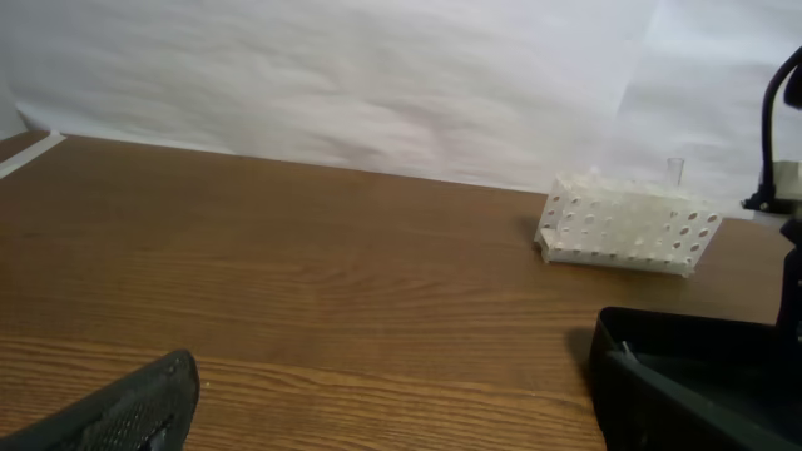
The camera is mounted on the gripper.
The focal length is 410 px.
After going 6 inches forward, am I still short of the rack at column 627, row 223? Write 1 for yes and 0 for no.
1
Where's the rack at column 627, row 223 relative to the claw, left or right? Use a full sentence.
To grasp the rack at column 627, row 223, the jaws have to slide right.
